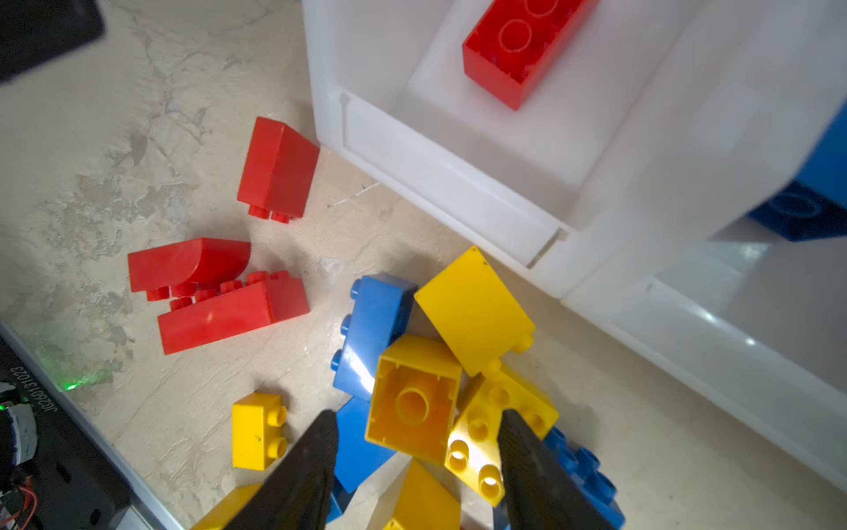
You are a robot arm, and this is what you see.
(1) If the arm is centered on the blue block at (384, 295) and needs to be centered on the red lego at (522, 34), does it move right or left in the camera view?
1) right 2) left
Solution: 1
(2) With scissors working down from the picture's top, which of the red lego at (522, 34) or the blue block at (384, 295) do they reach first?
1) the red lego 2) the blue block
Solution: 1
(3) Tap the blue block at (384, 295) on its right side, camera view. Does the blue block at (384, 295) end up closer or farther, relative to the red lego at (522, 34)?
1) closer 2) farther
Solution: 2
